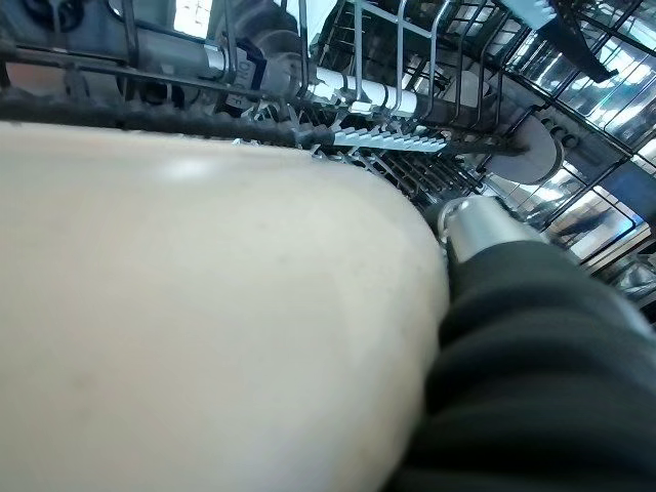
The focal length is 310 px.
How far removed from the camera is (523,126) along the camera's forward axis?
0.341 meters

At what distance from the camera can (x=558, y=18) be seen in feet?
0.610

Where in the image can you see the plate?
(205,319)
